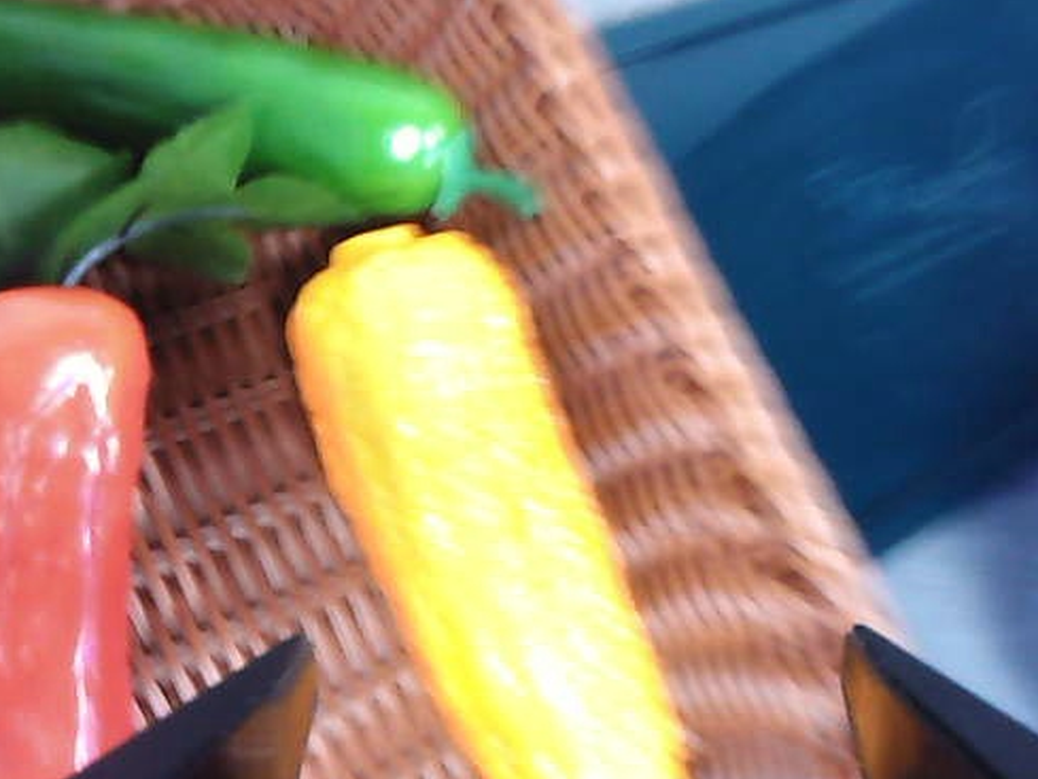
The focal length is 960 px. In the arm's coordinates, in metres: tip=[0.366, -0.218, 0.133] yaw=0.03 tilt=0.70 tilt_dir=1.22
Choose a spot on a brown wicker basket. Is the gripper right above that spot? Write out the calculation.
Brown wicker basket: pixel (716, 491)
Spot straight below the gripper: (495, 672)
Gap right in the picture ≈ 0.045 m
Gap up in the picture ≈ 0.036 m
Picture right, in the arm's axes = (cos(yaw), sin(yaw)) = (cos(0.03), sin(0.03)) = (1.000, 0.030)
Picture up, in the arm's axes = (-sin(yaw), cos(yaw)) = (-0.030, 1.000)
Move = gap right · picture right + gap up · picture up = 0.045 · (1.000, 0.030) + 0.036 · (-0.030, 1.000) = (0.044, 0.037) m
Goal = tip + move = (0.366, -0.218) + (0.044, 0.037) = (0.410, -0.181) m
Distance to move = √(0.044² + 0.037²) = 0.057 m
Lined up (within 0.02 m)? 0.057 ≥ 0.02, so no
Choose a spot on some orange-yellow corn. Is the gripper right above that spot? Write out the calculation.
Orange-yellow corn: pixel (493, 576)
Spot straight below the gripper: (495, 672)
Gap right in the picture ≈ -0.001 m
Gap up in the picture ≈ 0.017 m
Picture right, in the arm's axes = (cos(yaw), sin(yaw)) = (cos(0.03), sin(0.03)) = (1.000, 0.030)
Picture up, in the arm's axes = (-sin(yaw), cos(yaw)) = (-0.030, 1.000)
Move = gap right · picture right + gap up · picture up = -0.001 · (1.000, 0.030) + 0.017 · (-0.030, 1.000) = (-0.002, 0.017) m
Goal = tip + move = (0.366, -0.218) + (-0.002, 0.017) = (0.364, -0.201) m
Distance to move = √((-0.002)² + 0.017²) = 0.017 m
Lined up (within 0.02 m)? 0.017 < 0.02, so yes
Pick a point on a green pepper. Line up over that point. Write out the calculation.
Green pepper: pixel (209, 94)
Spot straight below the gripper: (495, 672)
Gap right in the picture ≈ -0.060 m
Gap up in the picture ≈ 0.111 m
Picture right, in the arm's axes = (cos(yaw), sin(yaw)) = (cos(0.03), sin(0.03)) = (1.000, 0.030)
Picture up, in the arm's axes = (-sin(yaw), cos(yaw)) = (-0.030, 1.000)
Move = gap right · picture right + gap up · picture up = -0.060 · (1.000, 0.030) + 0.111 · (-0.030, 1.000) = (-0.063, 0.109) m
Goal = tip + move = (0.366, -0.218) + (-0.063, 0.109) = (0.303, -0.109) m
Distance to move = √((-0.063)² + 0.109²) = 0.126 m
Already lined up (within 0.02 m)? 0.126 ≥ 0.02, so no
